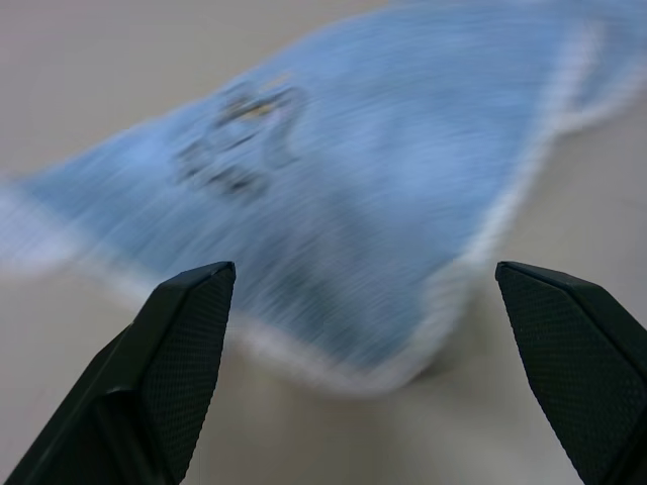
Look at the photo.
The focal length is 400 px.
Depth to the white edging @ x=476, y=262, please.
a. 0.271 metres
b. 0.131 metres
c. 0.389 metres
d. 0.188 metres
b. 0.131 metres

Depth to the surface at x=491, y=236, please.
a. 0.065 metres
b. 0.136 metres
b. 0.136 metres

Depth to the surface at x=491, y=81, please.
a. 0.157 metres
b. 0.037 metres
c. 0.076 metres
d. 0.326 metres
a. 0.157 metres

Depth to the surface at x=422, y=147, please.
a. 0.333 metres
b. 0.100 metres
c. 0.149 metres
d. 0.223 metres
c. 0.149 metres

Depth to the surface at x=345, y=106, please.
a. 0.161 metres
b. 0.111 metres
a. 0.161 metres

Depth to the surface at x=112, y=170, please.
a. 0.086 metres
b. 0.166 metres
b. 0.166 metres

